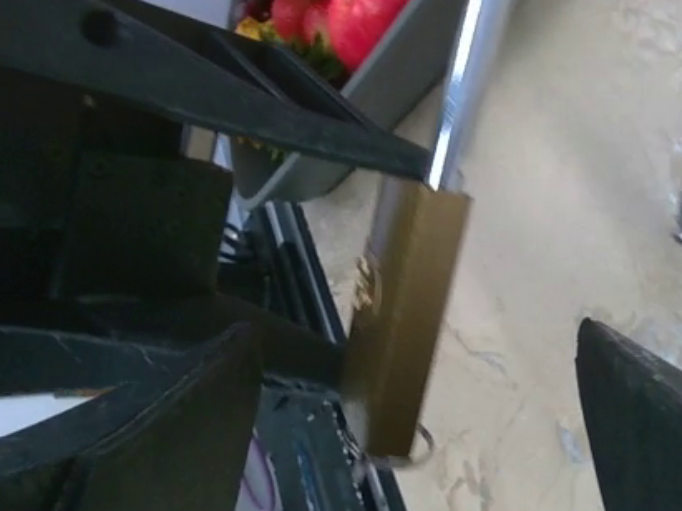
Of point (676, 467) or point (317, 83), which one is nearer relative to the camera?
point (676, 467)

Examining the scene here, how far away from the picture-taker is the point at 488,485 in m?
0.34

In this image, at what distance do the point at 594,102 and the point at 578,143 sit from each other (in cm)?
2.1

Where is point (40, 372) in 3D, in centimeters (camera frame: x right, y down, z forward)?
(-6.7, 2.6, 15.6)

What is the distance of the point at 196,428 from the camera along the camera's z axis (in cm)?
11.1

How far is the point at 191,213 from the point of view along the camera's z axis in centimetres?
20.0

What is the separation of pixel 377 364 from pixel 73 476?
0.06 meters

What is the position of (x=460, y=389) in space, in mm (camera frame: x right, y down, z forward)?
(68, 76, 367)

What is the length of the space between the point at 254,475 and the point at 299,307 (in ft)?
0.53

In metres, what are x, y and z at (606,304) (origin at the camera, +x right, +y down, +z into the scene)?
(0.119, 0.022, 0.282)

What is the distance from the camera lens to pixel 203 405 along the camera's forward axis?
0.371 ft

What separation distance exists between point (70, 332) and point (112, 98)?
0.05 m

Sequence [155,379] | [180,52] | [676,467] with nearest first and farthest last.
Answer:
[676,467] → [155,379] → [180,52]

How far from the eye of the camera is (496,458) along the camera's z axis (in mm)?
335

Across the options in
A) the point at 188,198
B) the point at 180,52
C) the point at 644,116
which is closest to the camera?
the point at 180,52

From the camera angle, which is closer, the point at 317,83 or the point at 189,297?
the point at 317,83

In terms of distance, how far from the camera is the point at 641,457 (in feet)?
0.32

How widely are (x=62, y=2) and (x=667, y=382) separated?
0.436 ft

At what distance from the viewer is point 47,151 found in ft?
0.55

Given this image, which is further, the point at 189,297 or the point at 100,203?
the point at 189,297

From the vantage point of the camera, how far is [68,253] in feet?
0.59

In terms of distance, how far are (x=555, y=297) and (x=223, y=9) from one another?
1.759 feet

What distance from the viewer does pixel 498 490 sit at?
332 mm
